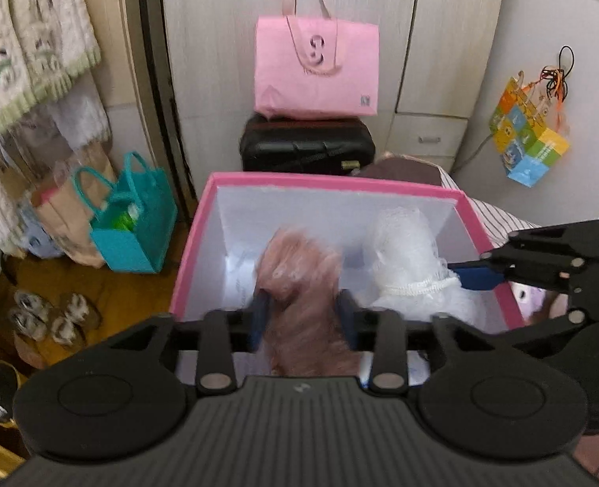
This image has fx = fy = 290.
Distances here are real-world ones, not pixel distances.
Euclidean distance point 229,282 to point 508,368: 23.9 centimetres.
point 443,82 or point 508,368 nearer camera: Point 508,368.
point 464,93 depth value: 83.1 centimetres.
point 464,93 ↔ point 443,82 distance: 11.0 centimetres.
farthest of point 459,53 and point 229,282: Point 459,53.
point 306,139 observed depth: 69.3 centimetres.
depth of point 84,337: 80.9 centimetres.
Distance (point 84,337, point 459,53): 161.4 centimetres.
